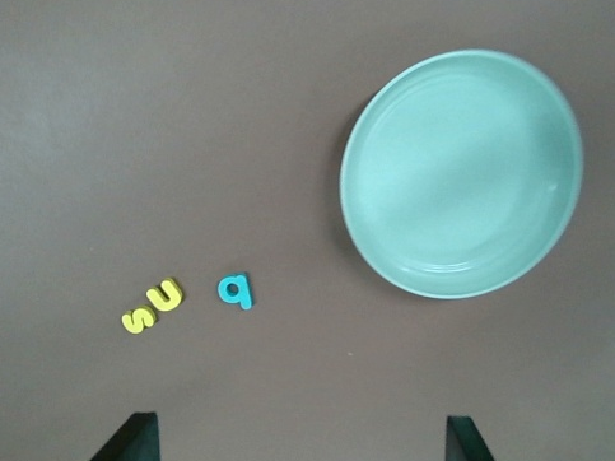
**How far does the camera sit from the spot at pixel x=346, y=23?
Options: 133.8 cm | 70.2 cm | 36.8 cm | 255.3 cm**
36.8 cm

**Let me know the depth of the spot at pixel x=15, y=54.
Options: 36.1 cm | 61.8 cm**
36.1 cm

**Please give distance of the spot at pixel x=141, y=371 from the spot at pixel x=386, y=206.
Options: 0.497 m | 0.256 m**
0.256 m

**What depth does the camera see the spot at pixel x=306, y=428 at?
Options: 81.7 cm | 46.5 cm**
46.5 cm

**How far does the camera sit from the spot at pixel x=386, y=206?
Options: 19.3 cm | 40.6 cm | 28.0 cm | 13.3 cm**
40.6 cm

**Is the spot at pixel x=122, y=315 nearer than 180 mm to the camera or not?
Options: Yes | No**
No

